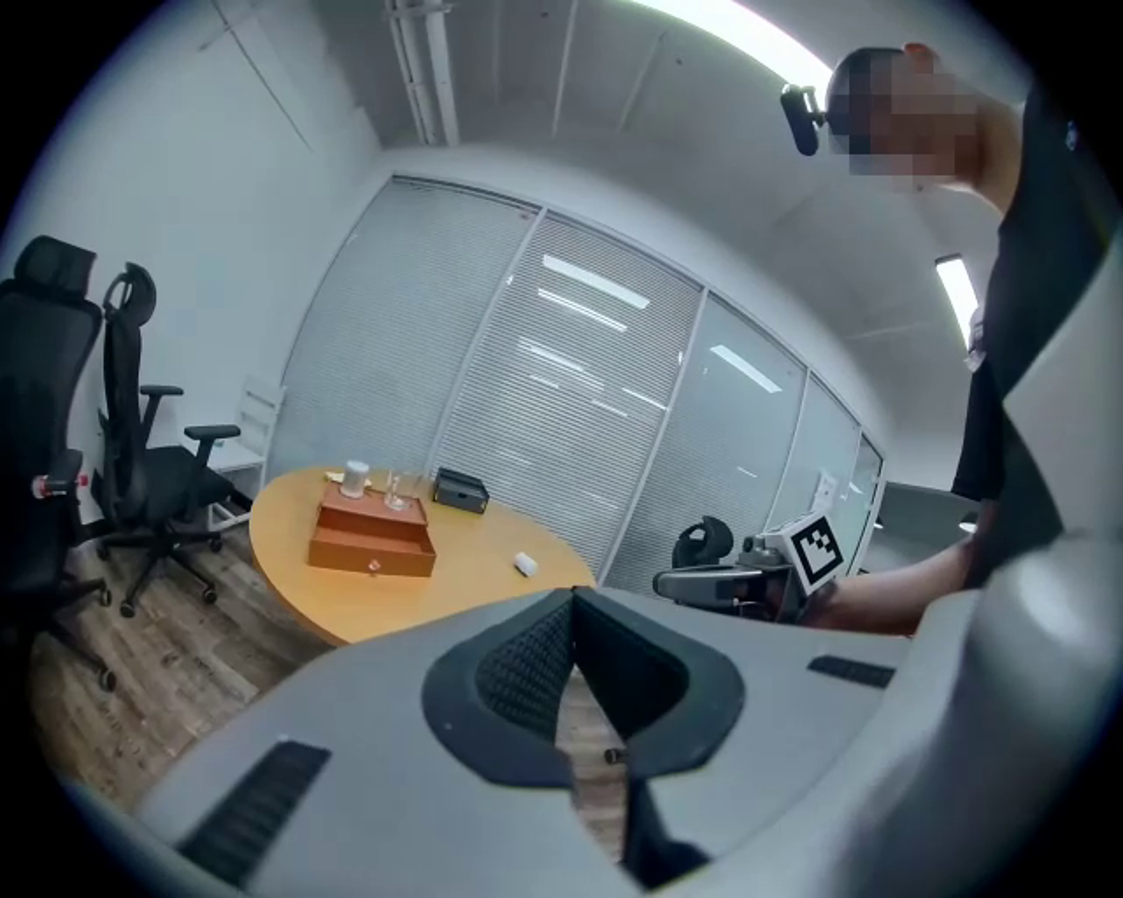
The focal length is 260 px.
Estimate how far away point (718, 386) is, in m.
1.480
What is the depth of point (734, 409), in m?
1.506
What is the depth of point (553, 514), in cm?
137.7
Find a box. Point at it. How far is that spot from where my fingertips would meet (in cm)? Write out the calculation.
Where the fingertips would meet: at (582, 571), depth ≈ 11.0 cm
Box: at (462, 491), depth ≈ 96.4 cm
Ahead = object depth - fingertip depth = 96.4 - 11.0 = 85.4 cm
Right of the fingertips ≈ -39.5 cm
Down from the fingertips ≈ 10.5 cm
Straight-line distance = sqrt(ahead^2 + right^2 + down^2) = sqrt(85.4^2 + (-39.5)^2 + 10.5^2) = 94.7 cm
